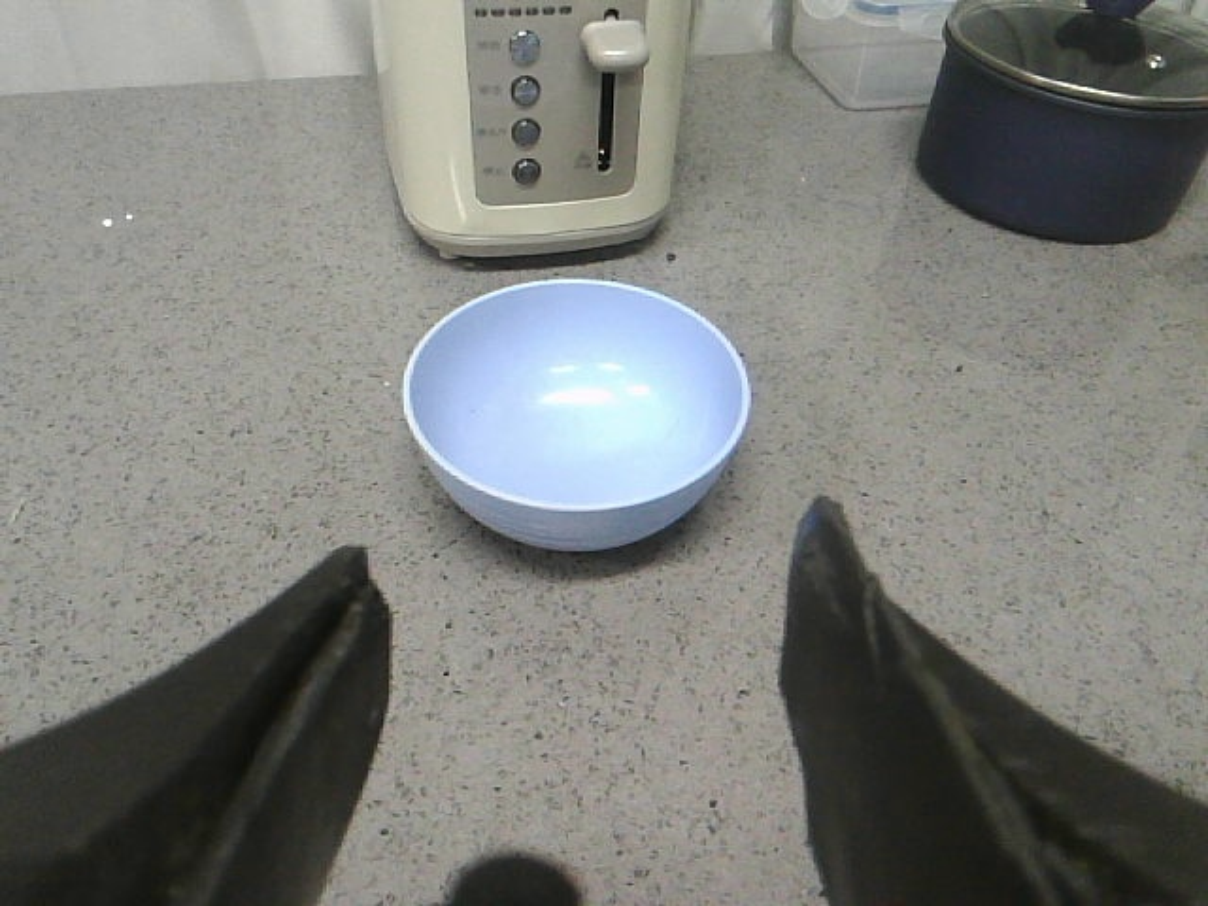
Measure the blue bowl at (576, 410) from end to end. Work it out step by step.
Real span ≈ 12.6 cm
Endpoints: (406, 415), (746, 415)
Span in the image = 746 - 406 = 340 px
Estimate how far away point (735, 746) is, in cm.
30.8
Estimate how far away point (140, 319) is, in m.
0.461
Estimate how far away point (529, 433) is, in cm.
40.0
